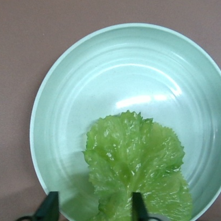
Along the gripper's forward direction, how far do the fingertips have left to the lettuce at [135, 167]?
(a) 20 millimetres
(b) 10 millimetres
a
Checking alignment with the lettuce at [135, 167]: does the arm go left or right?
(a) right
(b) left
a
